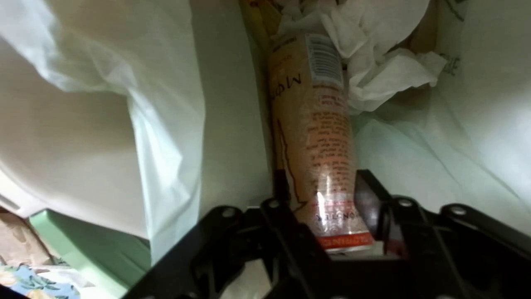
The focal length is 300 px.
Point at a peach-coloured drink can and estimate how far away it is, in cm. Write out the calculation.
Position in the image: (315, 137)
Edges: (274, 150), (352, 136)
Span in the image = √((352 - 274)² + (150 - 136)²) = 79 px
Actual span ≈ 4.1 cm
Depth = focal length · actual span / span in the image = 300 · 4.1 / 79 = 15.6 cm
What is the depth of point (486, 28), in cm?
16.4
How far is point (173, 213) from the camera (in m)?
0.110
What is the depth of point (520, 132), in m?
0.156
